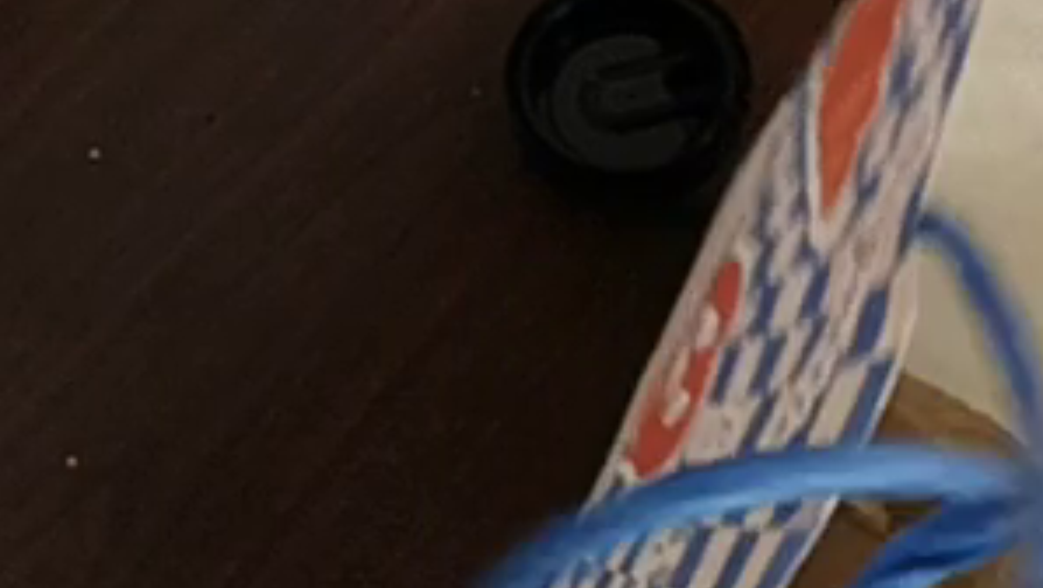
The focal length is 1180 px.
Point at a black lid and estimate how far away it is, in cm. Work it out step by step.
Pixel: (624, 71)
Edge pixels: (505, 82), (747, 82)
Size in pixels = 747 − 505 = 242 px
Physical size ≈ 8.9 cm
Distance from the camera = focal length × physical size / size in pixels = 1180 × 8.9 / 242 = 43.4 cm
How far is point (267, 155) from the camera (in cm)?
44.3
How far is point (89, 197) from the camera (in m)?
0.434
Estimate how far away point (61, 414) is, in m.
0.407
